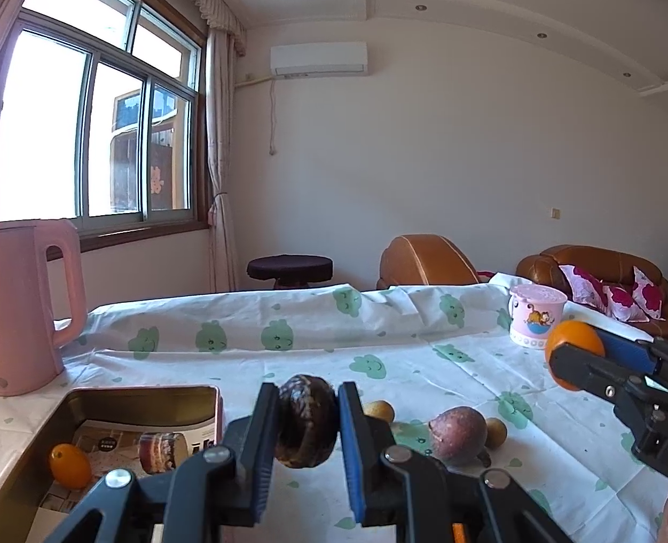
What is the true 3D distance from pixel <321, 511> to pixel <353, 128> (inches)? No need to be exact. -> about 104 inches
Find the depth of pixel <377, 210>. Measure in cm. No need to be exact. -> about 256 centimetres
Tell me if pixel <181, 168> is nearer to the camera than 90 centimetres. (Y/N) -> N
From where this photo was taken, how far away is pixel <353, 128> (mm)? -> about 2465 millimetres
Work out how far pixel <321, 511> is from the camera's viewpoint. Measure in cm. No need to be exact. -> about 17 centimetres
